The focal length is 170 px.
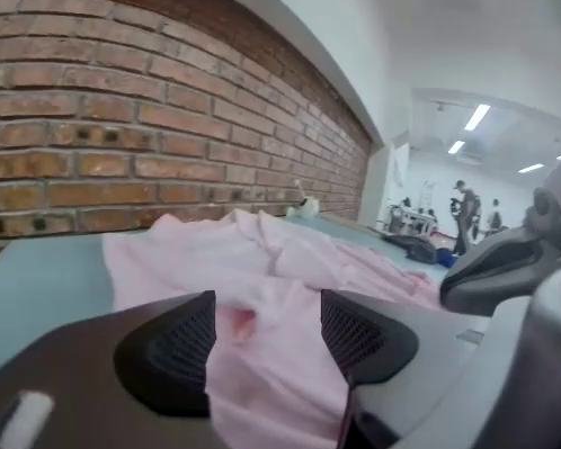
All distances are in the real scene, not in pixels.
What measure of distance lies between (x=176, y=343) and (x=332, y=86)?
1.102 metres

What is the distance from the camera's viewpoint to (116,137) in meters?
0.227

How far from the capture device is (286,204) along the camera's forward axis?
2.351 ft

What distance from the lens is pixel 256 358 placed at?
0.406 feet

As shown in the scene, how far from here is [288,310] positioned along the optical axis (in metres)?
0.195

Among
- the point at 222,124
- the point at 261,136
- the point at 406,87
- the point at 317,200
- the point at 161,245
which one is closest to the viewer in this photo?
the point at 161,245

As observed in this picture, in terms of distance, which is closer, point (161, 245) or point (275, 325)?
point (275, 325)

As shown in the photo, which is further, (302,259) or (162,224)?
(162,224)

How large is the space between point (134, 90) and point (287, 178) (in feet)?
1.877

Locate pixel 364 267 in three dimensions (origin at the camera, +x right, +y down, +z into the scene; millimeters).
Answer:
(174, 90, 334)

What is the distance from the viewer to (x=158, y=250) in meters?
0.245

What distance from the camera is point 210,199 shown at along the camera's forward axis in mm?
444

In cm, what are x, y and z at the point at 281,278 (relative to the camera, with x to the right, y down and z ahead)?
(0.1, 8.4, 25.8)

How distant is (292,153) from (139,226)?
58.4cm

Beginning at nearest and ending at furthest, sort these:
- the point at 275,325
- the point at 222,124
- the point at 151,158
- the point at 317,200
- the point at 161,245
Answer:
the point at 275,325 < the point at 161,245 < the point at 151,158 < the point at 222,124 < the point at 317,200

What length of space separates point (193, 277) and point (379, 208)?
1756 mm

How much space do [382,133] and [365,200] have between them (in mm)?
674

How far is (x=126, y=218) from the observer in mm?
292

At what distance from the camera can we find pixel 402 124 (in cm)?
130.8

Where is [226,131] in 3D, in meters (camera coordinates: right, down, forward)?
(-0.146, -0.260, 0.415)

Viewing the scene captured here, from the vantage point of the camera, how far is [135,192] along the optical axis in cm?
29.4

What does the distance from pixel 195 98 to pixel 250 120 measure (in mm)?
183

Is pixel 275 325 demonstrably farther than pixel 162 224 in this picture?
No
